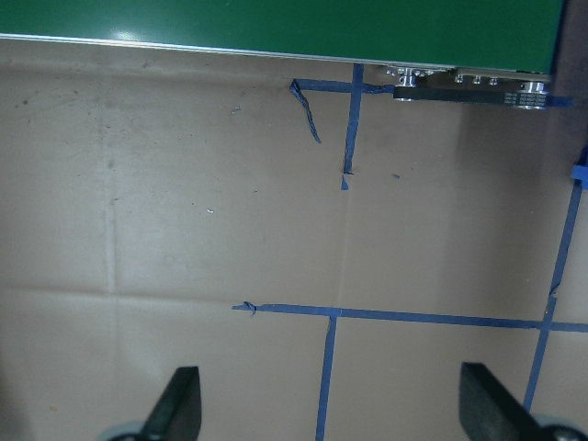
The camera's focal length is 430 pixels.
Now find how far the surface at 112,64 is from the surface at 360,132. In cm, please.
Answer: Measured in 3D, the distance from the surface at 360,132 to the surface at 112,64 is 25.4 cm.
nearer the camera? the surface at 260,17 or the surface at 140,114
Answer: Checking the surface at 260,17 against the surface at 140,114, the one with less depth is the surface at 260,17.
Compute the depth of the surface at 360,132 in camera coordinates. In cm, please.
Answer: The surface at 360,132 lies at roughly 43.2 cm from the camera.
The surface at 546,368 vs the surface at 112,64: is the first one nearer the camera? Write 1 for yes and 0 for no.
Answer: 0
